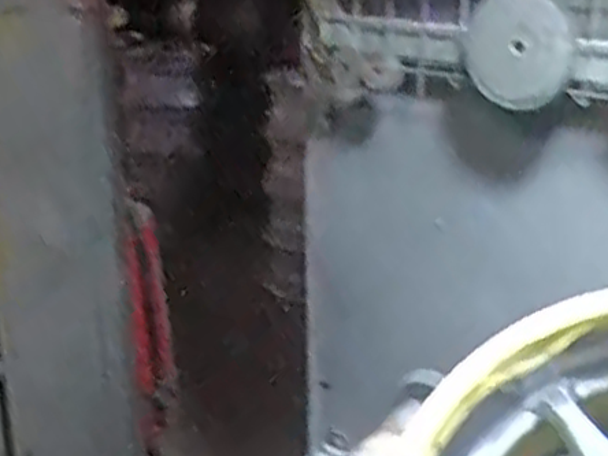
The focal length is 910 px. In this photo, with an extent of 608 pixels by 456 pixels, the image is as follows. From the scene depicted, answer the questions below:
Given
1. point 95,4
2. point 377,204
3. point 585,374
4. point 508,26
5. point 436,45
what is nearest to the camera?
point 585,374

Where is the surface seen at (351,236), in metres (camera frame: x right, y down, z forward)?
(0.068, 0.012, 1.296)

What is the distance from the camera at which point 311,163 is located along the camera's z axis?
4.141 feet

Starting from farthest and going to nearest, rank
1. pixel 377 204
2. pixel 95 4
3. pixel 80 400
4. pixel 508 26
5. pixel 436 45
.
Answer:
pixel 95 4 > pixel 80 400 > pixel 377 204 > pixel 436 45 > pixel 508 26

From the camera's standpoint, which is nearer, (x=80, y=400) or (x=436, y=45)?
(x=436, y=45)

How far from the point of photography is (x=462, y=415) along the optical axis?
32.56 inches

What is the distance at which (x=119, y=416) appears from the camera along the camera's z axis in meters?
1.831

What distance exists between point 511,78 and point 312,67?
30.9 cm

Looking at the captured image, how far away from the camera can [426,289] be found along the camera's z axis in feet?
4.147

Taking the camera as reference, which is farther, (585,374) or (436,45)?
(436,45)

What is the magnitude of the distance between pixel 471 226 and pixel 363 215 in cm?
15.6

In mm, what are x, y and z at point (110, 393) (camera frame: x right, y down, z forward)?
(-384, 328, 1820)

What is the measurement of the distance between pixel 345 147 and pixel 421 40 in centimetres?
18.1

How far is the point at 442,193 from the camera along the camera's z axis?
3.866 ft

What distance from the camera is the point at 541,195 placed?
112.5cm

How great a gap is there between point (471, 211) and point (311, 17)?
327 millimetres

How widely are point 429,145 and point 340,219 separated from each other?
7.87 inches

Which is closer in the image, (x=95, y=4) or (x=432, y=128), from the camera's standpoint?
(x=432, y=128)

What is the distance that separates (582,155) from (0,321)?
1.078 m

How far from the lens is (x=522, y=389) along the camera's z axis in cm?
85.5

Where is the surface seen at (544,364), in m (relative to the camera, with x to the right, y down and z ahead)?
(0.223, 0.127, 0.840)

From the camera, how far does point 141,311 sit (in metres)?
1.836

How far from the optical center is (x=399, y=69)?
1.111 metres
